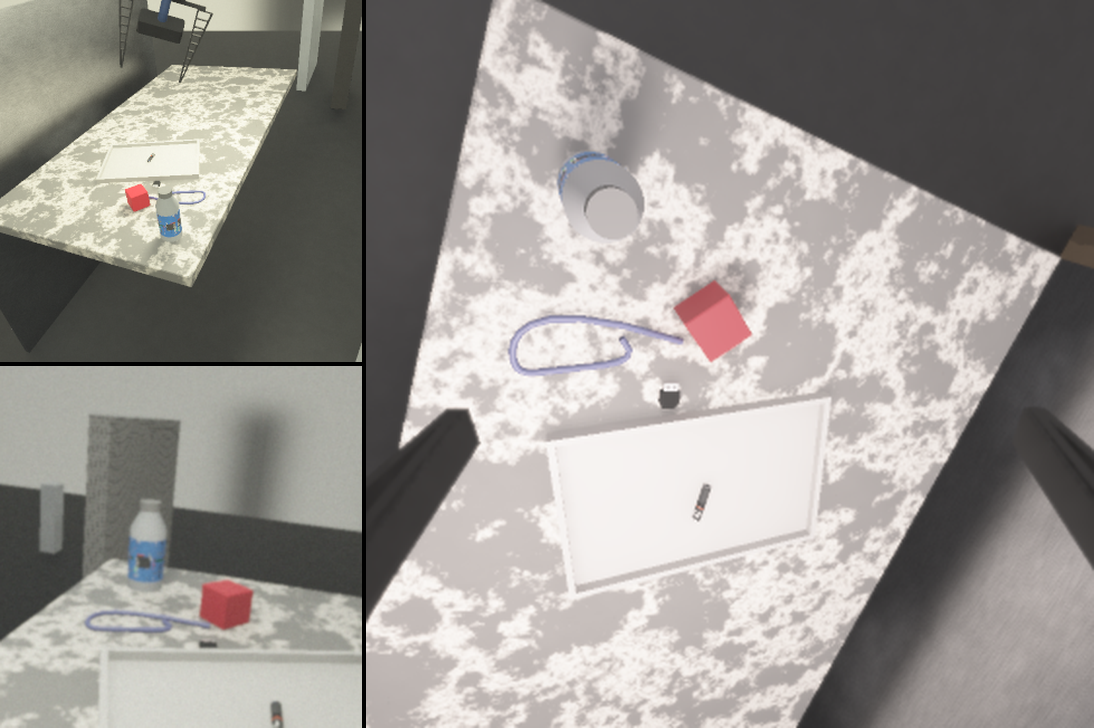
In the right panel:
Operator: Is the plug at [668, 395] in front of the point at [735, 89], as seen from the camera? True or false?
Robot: True.
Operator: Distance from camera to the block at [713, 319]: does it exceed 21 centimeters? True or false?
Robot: True.
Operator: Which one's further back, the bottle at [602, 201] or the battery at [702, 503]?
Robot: The battery.
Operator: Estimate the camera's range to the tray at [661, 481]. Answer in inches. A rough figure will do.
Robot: Around 22 inches.
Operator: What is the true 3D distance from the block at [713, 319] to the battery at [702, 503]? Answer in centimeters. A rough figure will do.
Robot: Around 23 centimeters.
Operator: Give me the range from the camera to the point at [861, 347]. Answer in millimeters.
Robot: Around 579 millimeters.
